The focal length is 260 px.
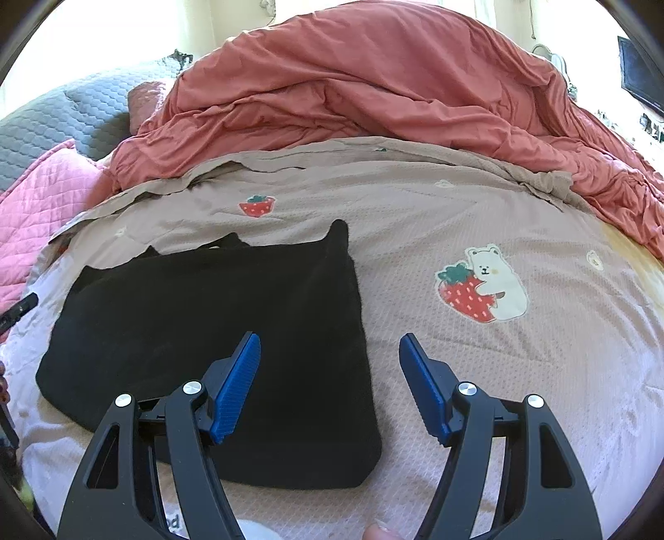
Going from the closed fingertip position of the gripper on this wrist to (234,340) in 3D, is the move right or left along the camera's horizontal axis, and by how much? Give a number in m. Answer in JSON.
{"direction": "left", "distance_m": 0.077}

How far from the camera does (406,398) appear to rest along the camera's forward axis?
15.4 cm

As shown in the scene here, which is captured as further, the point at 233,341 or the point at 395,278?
the point at 395,278

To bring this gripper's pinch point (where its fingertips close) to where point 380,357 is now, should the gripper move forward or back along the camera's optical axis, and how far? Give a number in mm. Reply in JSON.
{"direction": "forward", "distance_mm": 51}

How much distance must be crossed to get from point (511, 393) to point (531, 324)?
72 millimetres

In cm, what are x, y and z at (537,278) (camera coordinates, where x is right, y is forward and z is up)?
(21.7, 20.1, -0.6)

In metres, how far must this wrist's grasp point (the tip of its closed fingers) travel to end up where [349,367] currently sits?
0.047

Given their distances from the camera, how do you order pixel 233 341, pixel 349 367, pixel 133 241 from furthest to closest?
pixel 133 241 > pixel 233 341 > pixel 349 367

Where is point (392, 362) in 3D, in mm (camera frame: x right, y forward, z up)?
(46, 176, -65)

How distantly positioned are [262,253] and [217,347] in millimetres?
118

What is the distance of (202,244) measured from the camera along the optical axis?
30.3 cm

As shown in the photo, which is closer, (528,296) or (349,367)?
(349,367)

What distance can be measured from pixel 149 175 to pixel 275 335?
1.727 ft

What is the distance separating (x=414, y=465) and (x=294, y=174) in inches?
16.51

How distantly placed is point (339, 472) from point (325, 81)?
1.857ft

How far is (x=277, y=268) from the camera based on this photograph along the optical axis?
0.245 metres

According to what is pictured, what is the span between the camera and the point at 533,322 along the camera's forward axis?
0.564 feet

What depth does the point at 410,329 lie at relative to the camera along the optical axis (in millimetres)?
194

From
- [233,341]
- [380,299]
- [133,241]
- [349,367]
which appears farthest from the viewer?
[133,241]

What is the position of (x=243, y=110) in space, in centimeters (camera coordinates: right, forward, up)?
(-17.8, 42.9, 33.7)

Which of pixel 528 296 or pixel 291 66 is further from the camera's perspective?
pixel 291 66

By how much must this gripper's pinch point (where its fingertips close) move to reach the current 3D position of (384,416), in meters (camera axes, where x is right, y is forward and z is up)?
(0.035, 0.016, -0.057)

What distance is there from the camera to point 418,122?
0.376m

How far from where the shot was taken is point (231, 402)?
76 mm

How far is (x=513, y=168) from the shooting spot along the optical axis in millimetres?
343

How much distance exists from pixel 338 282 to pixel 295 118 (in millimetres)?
411

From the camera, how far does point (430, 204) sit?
31.2 cm
